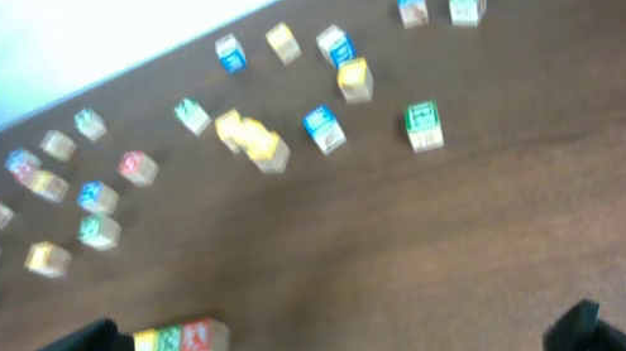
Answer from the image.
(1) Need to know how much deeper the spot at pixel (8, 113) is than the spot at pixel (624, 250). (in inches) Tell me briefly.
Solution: It's 22.2 inches farther away.
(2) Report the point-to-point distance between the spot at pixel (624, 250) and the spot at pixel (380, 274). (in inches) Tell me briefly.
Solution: The distance is about 7.3 inches.
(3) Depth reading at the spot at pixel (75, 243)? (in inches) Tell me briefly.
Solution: 22.1 inches from the camera.
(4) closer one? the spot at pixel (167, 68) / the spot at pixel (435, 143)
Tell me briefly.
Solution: The spot at pixel (435, 143) is closer.
